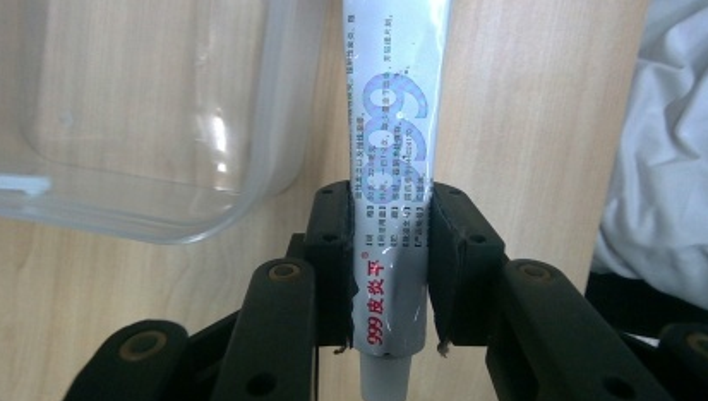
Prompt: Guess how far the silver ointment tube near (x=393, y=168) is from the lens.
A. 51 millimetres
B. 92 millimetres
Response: B

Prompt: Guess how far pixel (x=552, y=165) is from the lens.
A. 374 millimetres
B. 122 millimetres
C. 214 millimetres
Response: C

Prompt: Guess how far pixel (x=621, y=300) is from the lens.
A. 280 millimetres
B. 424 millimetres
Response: A

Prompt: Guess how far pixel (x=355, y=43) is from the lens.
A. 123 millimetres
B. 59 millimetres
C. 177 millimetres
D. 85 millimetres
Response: D

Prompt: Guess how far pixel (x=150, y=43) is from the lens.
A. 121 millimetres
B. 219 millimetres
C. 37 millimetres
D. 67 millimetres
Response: B

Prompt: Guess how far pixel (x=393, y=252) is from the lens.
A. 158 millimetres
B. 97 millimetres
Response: B

